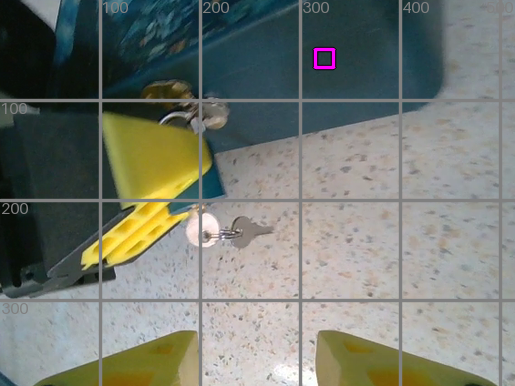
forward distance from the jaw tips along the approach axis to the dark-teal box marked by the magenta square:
5.8cm.
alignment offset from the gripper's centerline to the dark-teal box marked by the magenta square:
2.2cm right, 6.7cm up.
